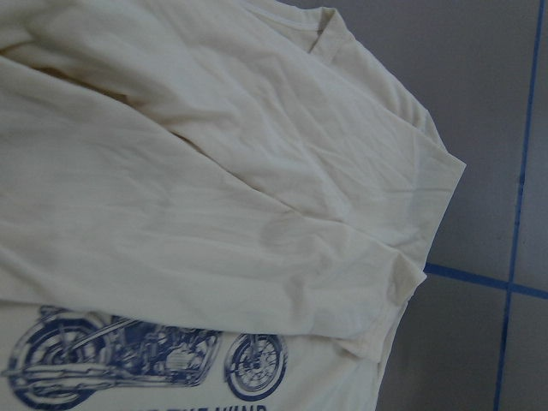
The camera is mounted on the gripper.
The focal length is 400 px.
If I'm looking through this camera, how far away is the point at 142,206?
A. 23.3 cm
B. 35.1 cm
A
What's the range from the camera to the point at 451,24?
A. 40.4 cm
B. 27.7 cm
A
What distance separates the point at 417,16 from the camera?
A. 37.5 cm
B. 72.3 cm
A
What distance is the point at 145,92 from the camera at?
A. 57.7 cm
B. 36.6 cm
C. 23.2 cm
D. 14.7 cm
C
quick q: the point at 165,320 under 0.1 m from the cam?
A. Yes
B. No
B
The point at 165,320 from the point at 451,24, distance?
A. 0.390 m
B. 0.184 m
A
